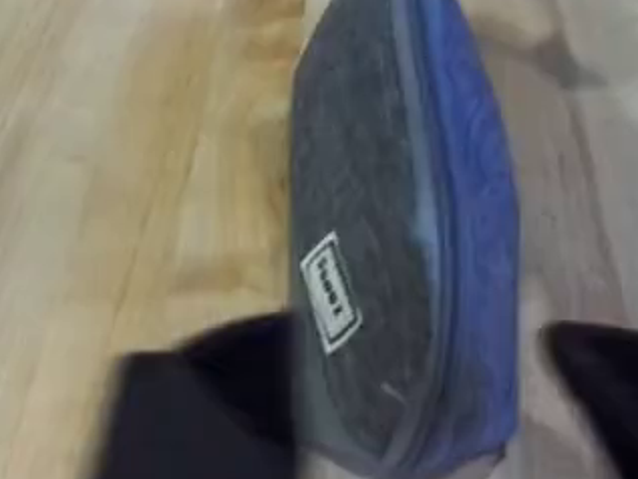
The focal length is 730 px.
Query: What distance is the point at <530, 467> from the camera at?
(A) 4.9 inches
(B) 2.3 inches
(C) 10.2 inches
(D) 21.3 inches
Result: C
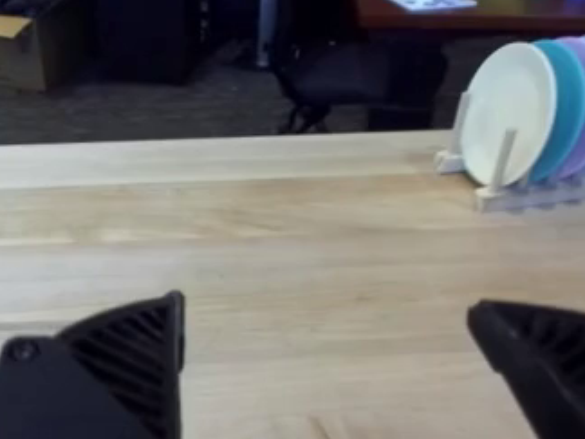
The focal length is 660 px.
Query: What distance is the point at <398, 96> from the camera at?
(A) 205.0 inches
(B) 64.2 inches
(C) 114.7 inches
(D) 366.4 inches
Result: B
